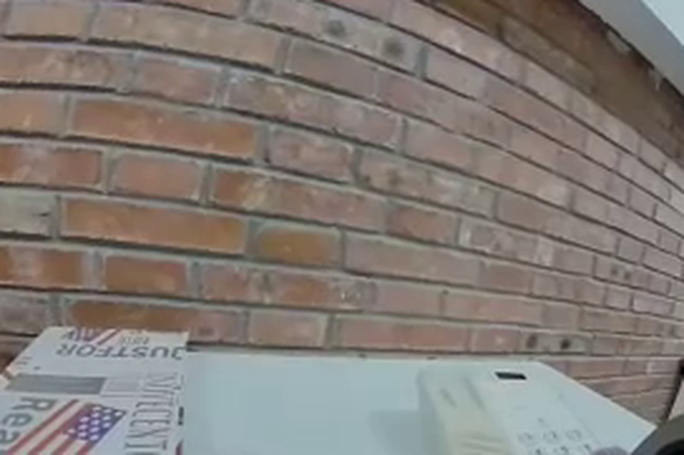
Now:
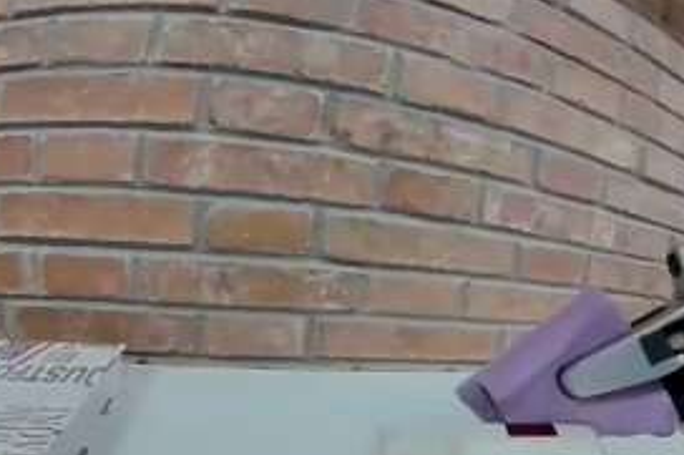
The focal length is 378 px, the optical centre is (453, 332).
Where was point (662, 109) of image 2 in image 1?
[589, 160]
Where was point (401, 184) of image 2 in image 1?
[402, 216]
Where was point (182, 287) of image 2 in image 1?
[232, 288]
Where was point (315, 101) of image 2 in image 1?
[345, 152]
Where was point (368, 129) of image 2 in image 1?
[381, 175]
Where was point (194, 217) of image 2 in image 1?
[248, 233]
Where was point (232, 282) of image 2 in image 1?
[273, 286]
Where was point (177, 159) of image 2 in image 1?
[237, 186]
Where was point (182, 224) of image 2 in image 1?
[237, 238]
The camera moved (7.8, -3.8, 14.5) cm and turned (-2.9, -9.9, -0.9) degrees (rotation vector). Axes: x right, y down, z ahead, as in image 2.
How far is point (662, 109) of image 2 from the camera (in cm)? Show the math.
In image 1: (589, 160)
Lens distortion: too large to triangulate
Depth ≈ 48.6 cm
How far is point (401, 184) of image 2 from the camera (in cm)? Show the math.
In image 1: (402, 216)
Lens distortion: small
Corrected for the turn = (402, 216) rotated by (2.9, 9.9, 0.9) degrees = (469, 195)
Shift in x = 469 − 401 = 68 px
Pixels from centre = 469 − 453 = 16 px
Depth = (focal length × move right − pixels from centre × move ahead) ÷ shift = (378 × 7.8 − 16 × 14.5) ÷ 68 = (2948.4 − 232) ÷ 68 = 2716.4 ÷ 68 = 39.9 cm
